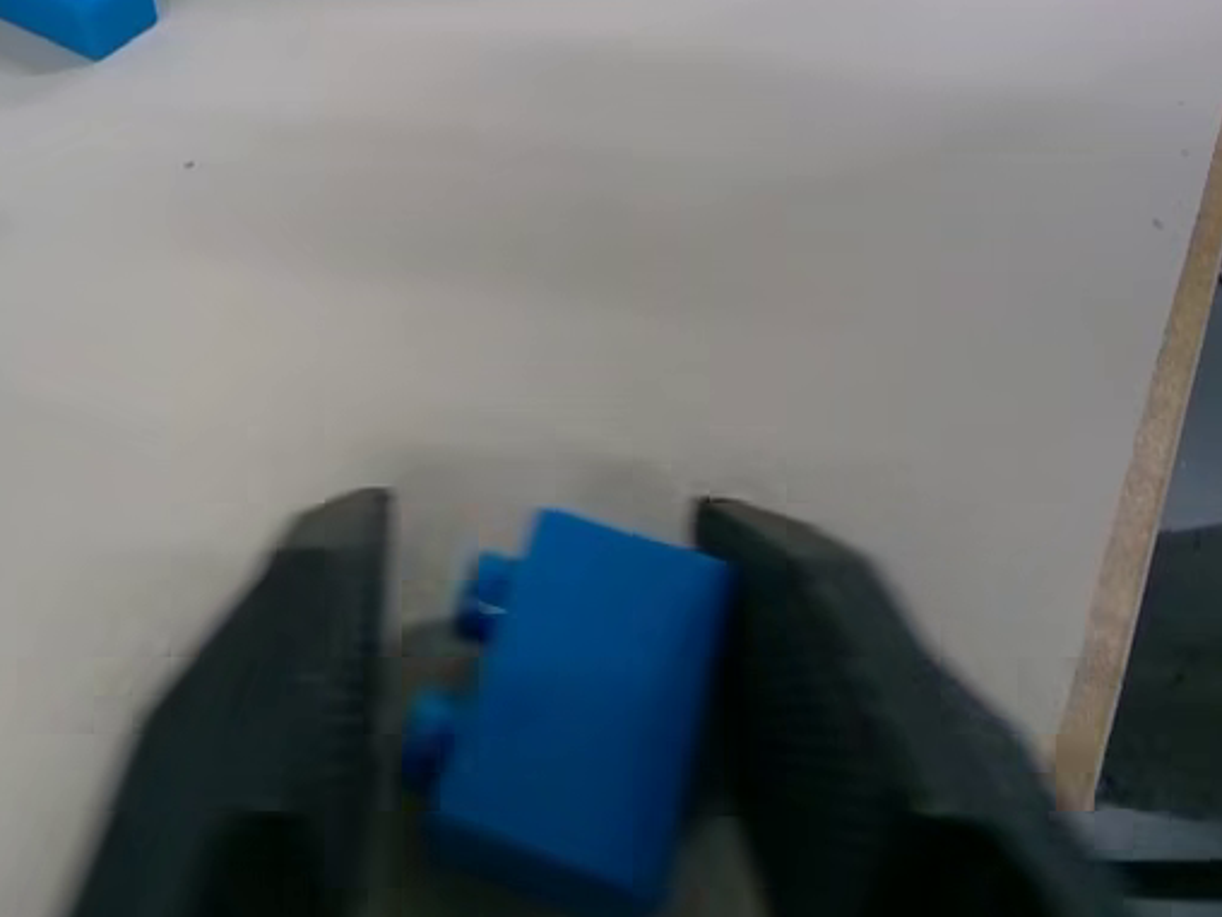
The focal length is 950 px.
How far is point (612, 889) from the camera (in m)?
0.076
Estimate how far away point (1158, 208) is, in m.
0.144
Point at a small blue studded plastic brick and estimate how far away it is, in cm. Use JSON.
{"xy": [576, 706], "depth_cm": 8.4}
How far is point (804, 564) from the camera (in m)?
0.081
